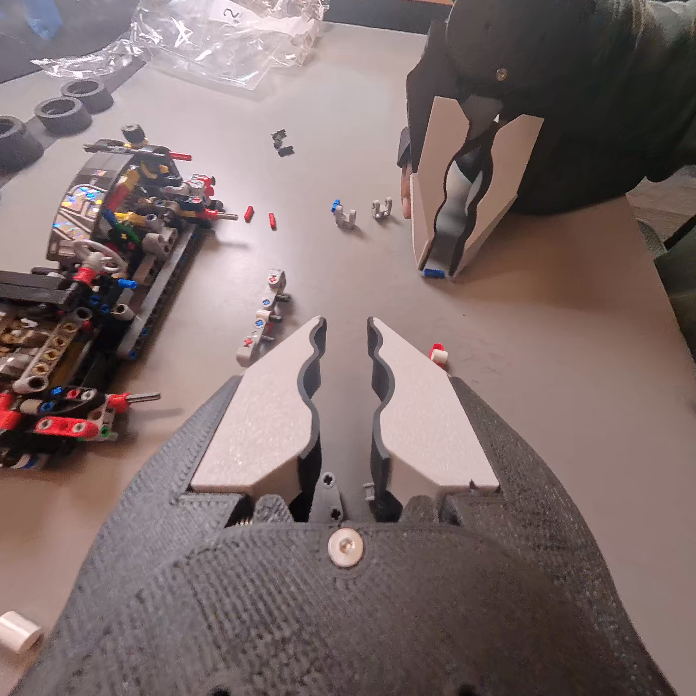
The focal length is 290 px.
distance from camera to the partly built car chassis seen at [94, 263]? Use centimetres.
15.5 cm
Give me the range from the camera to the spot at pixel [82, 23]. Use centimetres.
36.0 cm
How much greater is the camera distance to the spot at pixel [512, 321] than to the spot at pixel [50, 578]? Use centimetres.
8.0 cm
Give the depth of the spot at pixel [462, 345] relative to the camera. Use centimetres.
20.2 cm
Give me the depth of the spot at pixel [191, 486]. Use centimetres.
6.3 cm
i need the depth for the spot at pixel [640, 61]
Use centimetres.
22.2 cm
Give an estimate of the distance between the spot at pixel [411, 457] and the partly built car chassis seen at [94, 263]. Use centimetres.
18.7 cm
